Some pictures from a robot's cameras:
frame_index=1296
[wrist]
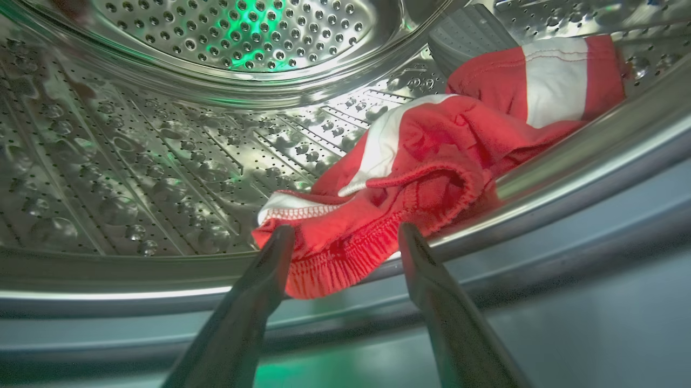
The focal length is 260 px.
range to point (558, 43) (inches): 7
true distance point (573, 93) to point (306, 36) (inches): 10
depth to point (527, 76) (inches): 7
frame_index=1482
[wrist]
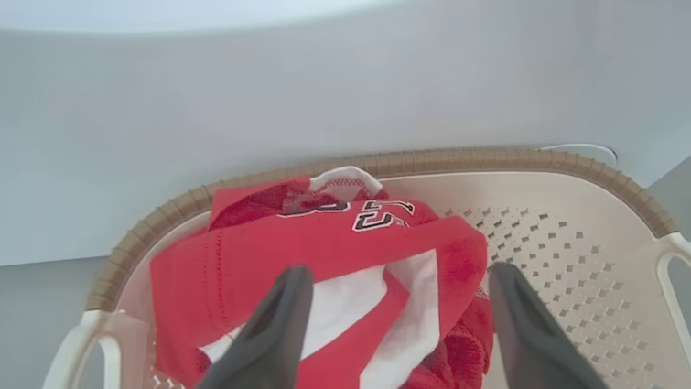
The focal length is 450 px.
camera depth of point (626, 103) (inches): 8
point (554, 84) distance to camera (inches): 8
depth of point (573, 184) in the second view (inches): 10
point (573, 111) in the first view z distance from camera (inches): 6
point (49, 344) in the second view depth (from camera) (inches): 12
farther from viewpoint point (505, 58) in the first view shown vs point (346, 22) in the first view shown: point (346, 22) in the first view shown
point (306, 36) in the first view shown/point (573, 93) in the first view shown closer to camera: point (573, 93) in the first view shown
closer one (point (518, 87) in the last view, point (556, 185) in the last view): point (518, 87) in the last view
